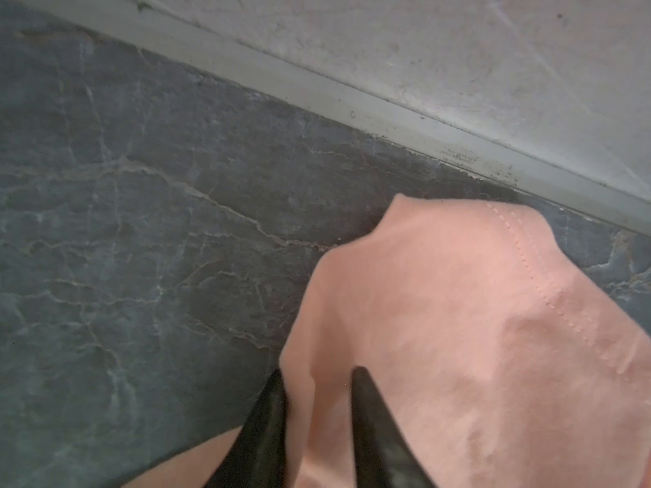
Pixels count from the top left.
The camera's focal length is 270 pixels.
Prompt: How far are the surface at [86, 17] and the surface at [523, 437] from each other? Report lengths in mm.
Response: 213

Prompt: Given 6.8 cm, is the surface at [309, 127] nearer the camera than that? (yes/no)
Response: no

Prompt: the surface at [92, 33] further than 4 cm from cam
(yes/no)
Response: yes

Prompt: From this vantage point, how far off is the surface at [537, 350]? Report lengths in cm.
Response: 10.9

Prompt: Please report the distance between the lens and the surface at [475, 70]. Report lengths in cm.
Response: 10.9

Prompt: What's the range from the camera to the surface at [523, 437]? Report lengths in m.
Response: 0.104

